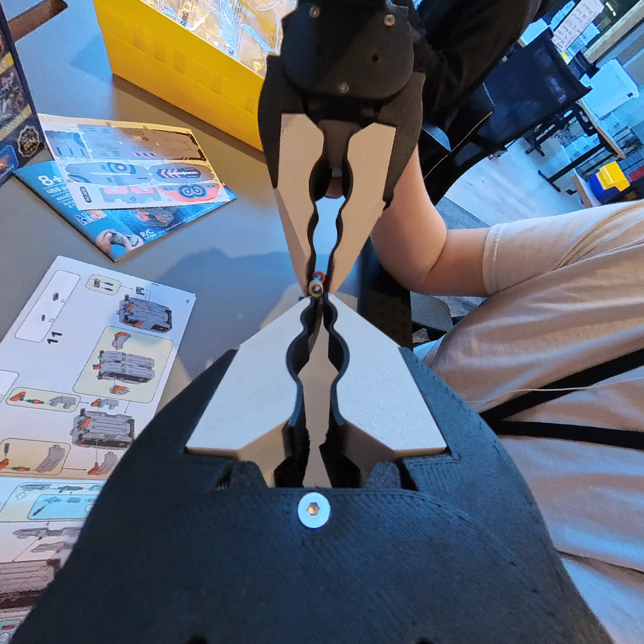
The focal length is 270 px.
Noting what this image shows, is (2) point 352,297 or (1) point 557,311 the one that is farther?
(2) point 352,297

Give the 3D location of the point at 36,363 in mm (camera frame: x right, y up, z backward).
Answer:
(-236, -34, -223)

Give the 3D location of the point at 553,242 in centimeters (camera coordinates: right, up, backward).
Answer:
(26.6, 9.1, -31.0)

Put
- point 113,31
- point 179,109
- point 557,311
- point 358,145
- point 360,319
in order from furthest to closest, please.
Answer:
point 179,109 > point 113,31 > point 557,311 > point 358,145 > point 360,319

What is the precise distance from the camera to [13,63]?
8.82 inches

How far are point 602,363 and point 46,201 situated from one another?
58.6cm

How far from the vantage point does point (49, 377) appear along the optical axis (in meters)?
0.223

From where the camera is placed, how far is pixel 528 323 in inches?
12.70

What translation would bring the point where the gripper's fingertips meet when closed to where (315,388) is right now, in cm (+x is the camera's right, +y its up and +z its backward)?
(-0.8, -9.8, -18.4)

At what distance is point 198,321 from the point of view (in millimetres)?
300

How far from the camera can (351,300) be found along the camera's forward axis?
42.2 cm

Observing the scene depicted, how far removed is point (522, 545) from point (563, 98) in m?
1.369

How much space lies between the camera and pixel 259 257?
370 millimetres

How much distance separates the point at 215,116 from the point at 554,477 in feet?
2.024

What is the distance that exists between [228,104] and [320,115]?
1.065 ft

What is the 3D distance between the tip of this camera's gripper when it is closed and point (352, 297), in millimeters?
278

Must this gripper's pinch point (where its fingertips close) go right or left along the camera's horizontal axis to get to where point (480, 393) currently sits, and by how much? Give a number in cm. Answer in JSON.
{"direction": "right", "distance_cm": 20.7}

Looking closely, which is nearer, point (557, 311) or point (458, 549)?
point (458, 549)

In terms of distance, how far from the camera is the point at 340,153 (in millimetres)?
182

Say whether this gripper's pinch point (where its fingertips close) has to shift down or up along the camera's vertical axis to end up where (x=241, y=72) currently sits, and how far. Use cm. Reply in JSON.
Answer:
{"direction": "up", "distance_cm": 30.8}

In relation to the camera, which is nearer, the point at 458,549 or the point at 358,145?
the point at 458,549

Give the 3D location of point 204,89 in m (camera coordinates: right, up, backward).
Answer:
(-0.163, 0.321, -0.373)

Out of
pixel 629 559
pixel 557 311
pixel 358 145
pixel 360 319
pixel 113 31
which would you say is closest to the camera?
pixel 360 319

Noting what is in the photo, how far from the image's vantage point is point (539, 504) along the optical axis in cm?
26.5

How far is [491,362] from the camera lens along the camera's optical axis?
0.347 metres

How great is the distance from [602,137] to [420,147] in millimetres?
4651

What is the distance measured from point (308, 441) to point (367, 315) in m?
0.192
